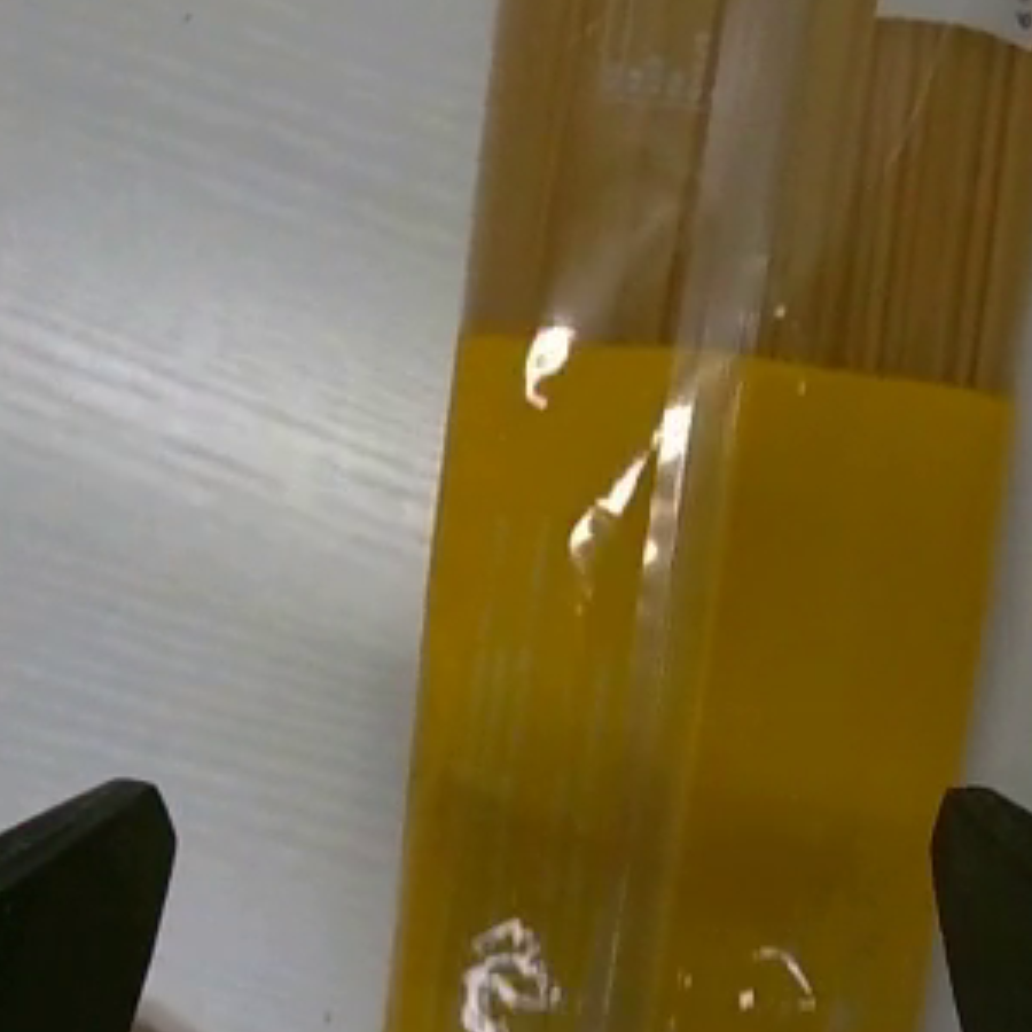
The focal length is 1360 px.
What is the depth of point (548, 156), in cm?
19.6
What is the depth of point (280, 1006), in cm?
22.8
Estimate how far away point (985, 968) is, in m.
0.134
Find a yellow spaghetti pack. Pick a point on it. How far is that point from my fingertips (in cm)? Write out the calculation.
Where the fingertips would meet: at (545, 821), depth ~ 14.9 cm
Yellow spaghetti pack: at (786, 46), depth ~ 18.6 cm
Forward = object depth - fingertip depth = 18.6 - 14.9 = 3.7 cm
Right of the fingertips ~ 3.2 cm
Down from the fingertips ~ -10.2 cm
Total distance = sqrt(forward**2 + right**2 + down**2) = sqrt(3.7**2 + 3.2**2 + (-10.2)**2) = 11.3 cm
